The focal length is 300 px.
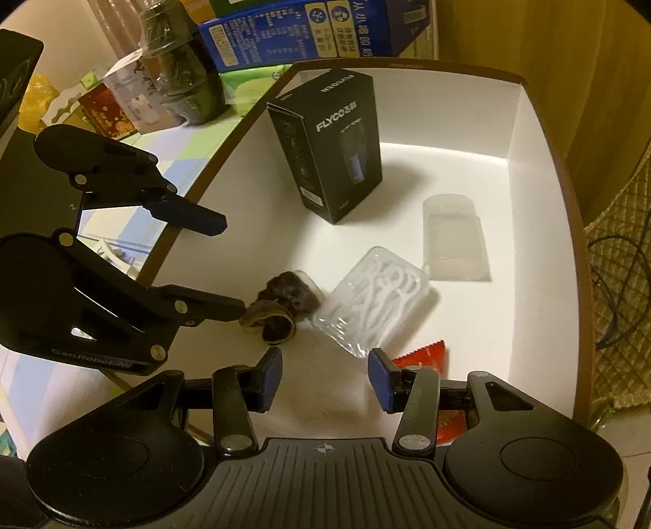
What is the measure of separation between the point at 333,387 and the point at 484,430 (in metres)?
0.17

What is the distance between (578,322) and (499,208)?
18.9 centimetres

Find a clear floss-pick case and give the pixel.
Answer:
(374, 301)

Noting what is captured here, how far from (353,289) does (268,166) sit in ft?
0.46

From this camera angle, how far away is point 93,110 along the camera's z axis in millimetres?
454

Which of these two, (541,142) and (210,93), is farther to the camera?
(210,93)

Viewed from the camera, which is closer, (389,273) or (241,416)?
(241,416)

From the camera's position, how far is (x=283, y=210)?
299 millimetres

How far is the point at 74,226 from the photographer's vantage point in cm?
8.7

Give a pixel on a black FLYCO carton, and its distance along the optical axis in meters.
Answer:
[332, 147], 0.224 meters

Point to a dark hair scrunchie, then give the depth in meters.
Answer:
[281,307], 0.219 meters

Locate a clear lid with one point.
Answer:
(452,240)

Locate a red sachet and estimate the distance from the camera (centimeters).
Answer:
[423, 354], 20.3 centimeters

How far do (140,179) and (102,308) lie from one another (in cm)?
8.0

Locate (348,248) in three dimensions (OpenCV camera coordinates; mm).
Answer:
(23, -30, 277)

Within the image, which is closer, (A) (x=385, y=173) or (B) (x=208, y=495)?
(B) (x=208, y=495)

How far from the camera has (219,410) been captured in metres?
0.07

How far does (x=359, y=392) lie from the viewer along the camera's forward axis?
0.21m

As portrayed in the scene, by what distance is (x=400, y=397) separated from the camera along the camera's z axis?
3.63 inches

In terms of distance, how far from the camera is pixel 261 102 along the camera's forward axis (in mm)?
234

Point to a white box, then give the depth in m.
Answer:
[541,171], 0.176 m

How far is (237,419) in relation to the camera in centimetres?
6.6

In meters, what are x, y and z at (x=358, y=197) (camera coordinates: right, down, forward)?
(0.035, -0.082, 0.291)
